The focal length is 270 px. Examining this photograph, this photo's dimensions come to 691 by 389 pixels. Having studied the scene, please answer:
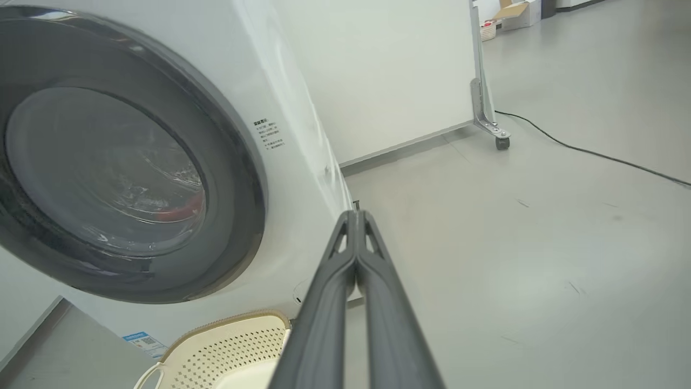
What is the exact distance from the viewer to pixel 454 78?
91.9 centimetres

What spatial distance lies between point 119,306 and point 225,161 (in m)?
0.42

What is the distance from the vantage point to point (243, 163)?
343 mm

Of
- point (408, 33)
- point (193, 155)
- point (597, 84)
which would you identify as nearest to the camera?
point (193, 155)

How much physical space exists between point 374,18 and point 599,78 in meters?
1.05

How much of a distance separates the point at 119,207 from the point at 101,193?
3.8 cm

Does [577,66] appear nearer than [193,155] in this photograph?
No

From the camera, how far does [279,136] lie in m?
0.37

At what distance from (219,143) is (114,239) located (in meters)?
0.31

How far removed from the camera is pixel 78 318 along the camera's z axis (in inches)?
36.46

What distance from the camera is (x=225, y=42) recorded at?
30.8 cm

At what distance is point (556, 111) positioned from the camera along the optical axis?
99.7cm

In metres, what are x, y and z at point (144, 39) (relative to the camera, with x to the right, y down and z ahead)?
(-0.221, -0.169, 0.285)

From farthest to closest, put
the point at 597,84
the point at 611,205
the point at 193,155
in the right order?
the point at 597,84 → the point at 611,205 → the point at 193,155

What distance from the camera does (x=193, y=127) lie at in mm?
329

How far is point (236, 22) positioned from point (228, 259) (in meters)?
0.33

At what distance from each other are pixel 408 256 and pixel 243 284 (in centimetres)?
39.0

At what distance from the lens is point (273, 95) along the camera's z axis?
34.5 centimetres

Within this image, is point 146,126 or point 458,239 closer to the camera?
point 146,126

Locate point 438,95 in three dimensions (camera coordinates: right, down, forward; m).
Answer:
(0.336, -0.344, 0.948)

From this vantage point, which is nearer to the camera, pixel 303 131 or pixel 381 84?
pixel 303 131

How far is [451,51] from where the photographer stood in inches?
34.10

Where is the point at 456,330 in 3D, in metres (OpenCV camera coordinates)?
(0.208, 0.257, 0.490)
